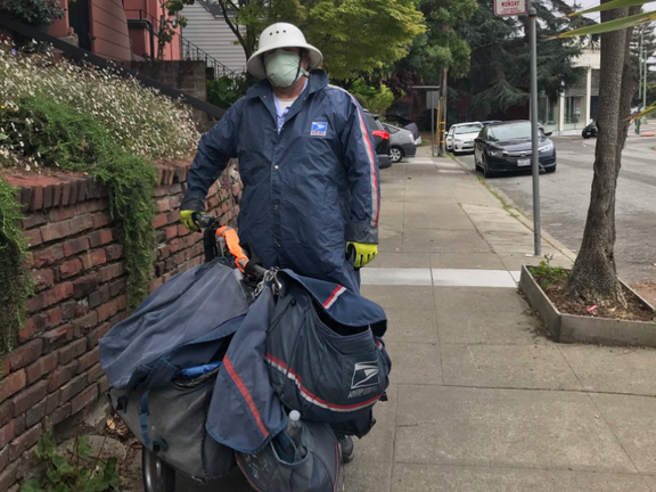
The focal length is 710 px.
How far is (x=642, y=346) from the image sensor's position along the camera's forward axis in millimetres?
5095

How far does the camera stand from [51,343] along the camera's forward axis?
10.7ft

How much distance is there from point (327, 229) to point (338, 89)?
0.68 m

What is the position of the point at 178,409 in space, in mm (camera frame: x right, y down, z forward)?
(-537, 586, 2565)

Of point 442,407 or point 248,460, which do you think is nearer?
point 248,460

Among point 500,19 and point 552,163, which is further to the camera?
point 500,19

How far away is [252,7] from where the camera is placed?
12108mm

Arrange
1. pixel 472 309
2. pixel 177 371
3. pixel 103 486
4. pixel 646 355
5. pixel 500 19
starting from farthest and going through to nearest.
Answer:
pixel 500 19
pixel 472 309
pixel 646 355
pixel 103 486
pixel 177 371

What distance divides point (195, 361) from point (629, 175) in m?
18.4

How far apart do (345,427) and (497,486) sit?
0.88m

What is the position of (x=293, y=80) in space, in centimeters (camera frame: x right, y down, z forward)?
(-16, -77, 333)

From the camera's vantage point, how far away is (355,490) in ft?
10.8

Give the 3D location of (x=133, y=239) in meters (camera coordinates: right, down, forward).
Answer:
(-1.07, -0.03, 3.94)

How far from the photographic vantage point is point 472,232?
33.5ft

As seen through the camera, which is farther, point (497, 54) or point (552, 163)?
point (497, 54)

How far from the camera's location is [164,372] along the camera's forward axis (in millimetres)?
2515

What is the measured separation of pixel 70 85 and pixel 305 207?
254 cm

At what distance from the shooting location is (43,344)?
3.20 m

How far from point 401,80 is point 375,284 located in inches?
1250

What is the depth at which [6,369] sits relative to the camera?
289cm

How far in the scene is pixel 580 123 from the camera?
57528 mm

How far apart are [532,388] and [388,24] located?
10.2m

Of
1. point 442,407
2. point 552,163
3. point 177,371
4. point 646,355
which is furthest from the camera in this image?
point 552,163
